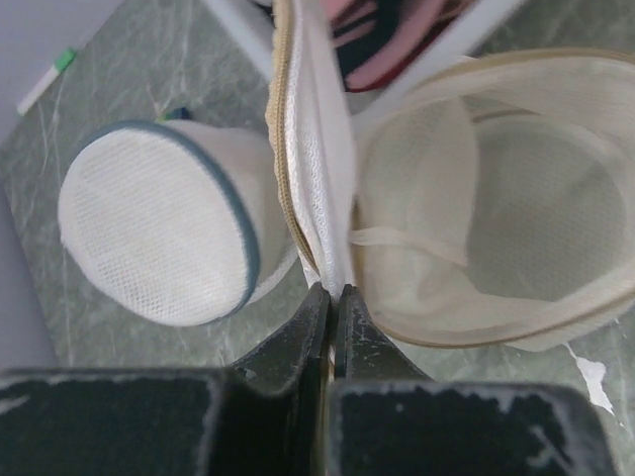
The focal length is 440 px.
Seen from the camera, of the spot at pixel (86, 315) and the spot at pixel (572, 372) the further one is the spot at pixel (86, 315).
When the spot at pixel (278, 425) and the spot at pixel (295, 105) are compared by camera distance, the farther is the spot at pixel (295, 105).
The spot at pixel (470, 441) appears at a camera distance of 3.0 cm.
The range from the camera to the spot at pixel (333, 269) is 12.9 cm.
The estimated depth of the spot at pixel (335, 210) from the camera is 12.8 cm.
A string stretched from the spot at pixel (333, 269) to the spot at pixel (335, 210) would measure 1.7 cm.
In the real scene, the spot at pixel (278, 425) and the spot at pixel (470, 441) are separated by 2.6 cm, point to point.
As the crow flies, the spot at pixel (295, 105) to the spot at pixel (86, 315) is 50.0 cm.
